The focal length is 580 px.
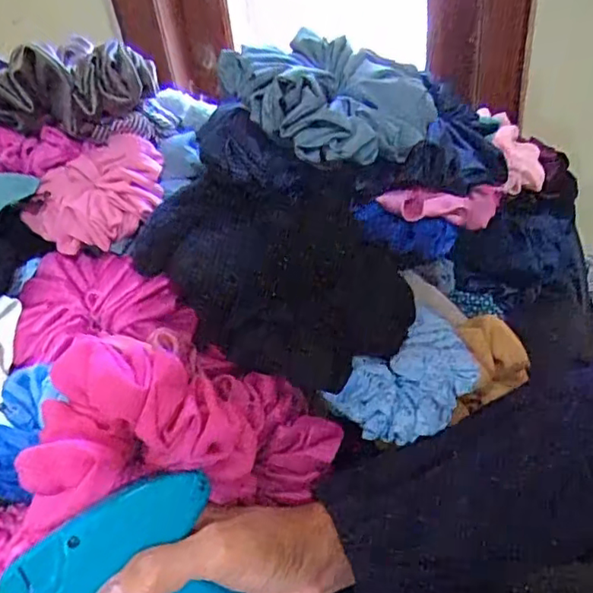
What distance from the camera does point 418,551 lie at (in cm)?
34.1

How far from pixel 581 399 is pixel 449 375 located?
0.261 feet

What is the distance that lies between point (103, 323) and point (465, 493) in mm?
254

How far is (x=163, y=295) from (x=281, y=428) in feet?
0.39

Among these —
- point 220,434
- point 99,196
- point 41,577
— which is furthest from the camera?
point 99,196

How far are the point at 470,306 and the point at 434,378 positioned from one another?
15.8cm

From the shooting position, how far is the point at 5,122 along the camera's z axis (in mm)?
399

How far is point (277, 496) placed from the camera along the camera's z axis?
1.108ft

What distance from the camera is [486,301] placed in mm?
488

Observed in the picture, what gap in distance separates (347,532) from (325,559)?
0.04 metres

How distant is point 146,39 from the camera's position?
73.3 centimetres

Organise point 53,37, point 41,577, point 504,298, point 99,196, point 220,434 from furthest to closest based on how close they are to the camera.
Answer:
point 53,37 > point 504,298 > point 99,196 > point 220,434 > point 41,577

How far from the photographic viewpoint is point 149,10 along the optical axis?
0.70m

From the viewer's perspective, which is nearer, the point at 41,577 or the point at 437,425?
the point at 41,577

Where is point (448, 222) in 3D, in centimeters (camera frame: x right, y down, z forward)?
(11.2, -5.5, 42.6)

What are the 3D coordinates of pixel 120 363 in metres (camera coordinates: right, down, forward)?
(-0.093, 0.035, 0.305)

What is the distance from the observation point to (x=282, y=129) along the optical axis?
33.3 cm

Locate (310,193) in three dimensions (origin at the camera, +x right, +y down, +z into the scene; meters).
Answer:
(0.009, -0.066, 0.372)

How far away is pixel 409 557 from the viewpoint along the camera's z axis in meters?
0.34

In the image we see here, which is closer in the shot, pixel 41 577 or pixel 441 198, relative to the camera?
pixel 41 577

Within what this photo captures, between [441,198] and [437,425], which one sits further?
[441,198]

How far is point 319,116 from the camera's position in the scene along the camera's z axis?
0.32 metres

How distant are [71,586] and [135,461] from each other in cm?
7.0
